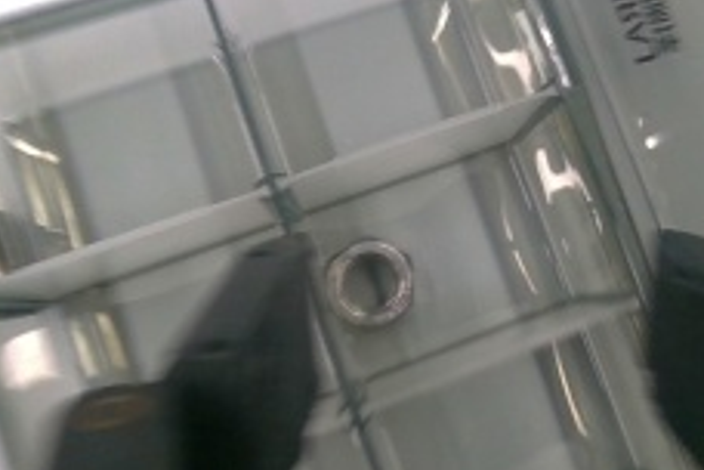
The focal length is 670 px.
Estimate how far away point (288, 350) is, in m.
0.091
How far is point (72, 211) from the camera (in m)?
0.168
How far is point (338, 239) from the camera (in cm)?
17.4
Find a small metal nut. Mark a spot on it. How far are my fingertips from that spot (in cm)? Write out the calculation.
Where the fingertips would meet: pixel (474, 289), depth ≈ 11.2 cm
Small metal nut: pixel (375, 258), depth ≈ 17.0 cm
Ahead = object depth - fingertip depth = 17.0 - 11.2 = 5.8 cm
Right of the fingertips ≈ -2.0 cm
Down from the fingertips ≈ -0.4 cm
Straight-line distance = √(ahead² + right² + down²) = √(5.8² + (-2.0)² + (-0.4)²) = 6.1 cm
